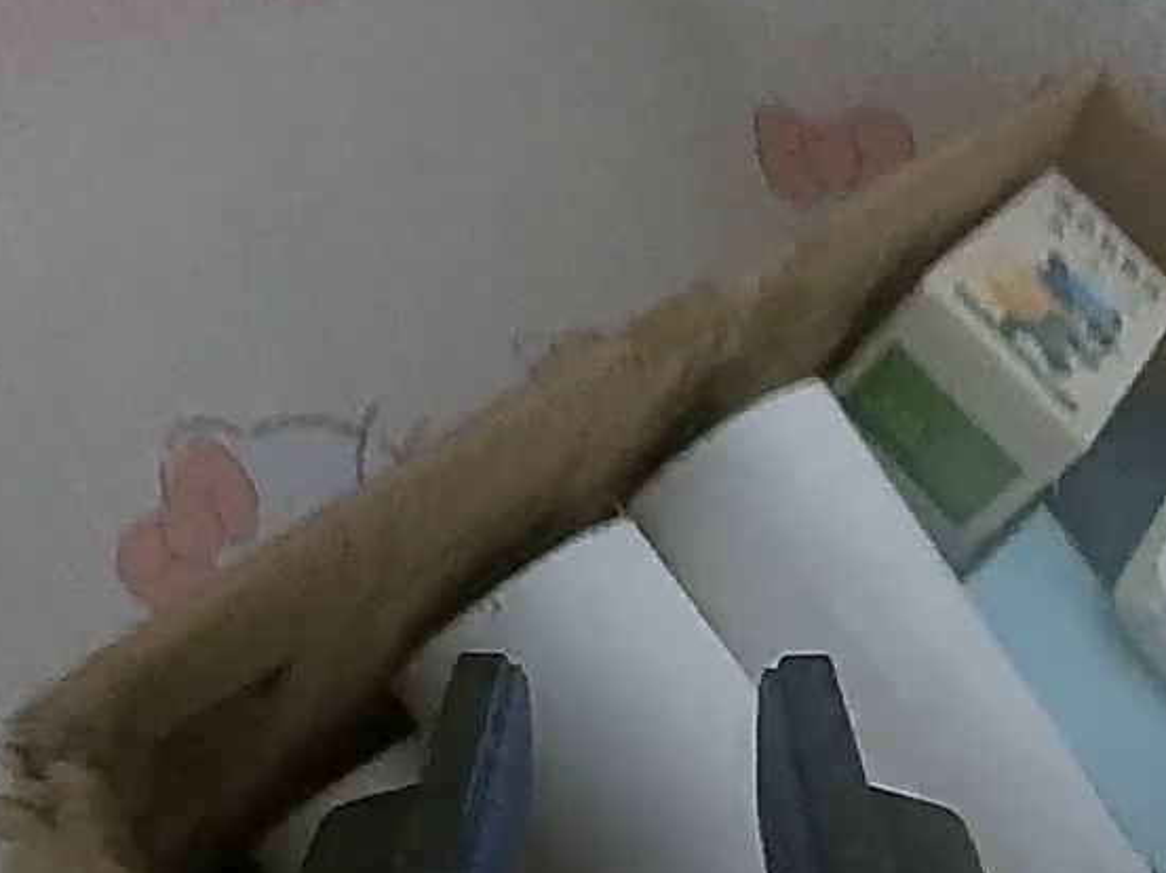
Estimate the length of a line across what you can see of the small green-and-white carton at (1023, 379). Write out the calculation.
Actual size ≈ 5.0 cm
Edges: (923, 279), (1091, 447)
Size in pixels = √((1091 - 923)² + (447 - 279)²) = 238 px
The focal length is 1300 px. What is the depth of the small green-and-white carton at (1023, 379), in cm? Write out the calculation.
Distance = focal length × actual size / size in pixels = 1300 × 5.0 / 238 = 27.3 cm
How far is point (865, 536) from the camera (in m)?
0.21
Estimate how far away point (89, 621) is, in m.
0.31
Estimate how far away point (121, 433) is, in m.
0.34
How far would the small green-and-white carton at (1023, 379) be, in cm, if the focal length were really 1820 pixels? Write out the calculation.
Distance = focal length × actual size / size in pixels = 1820 × 5.0 / 238 = 38.2 cm
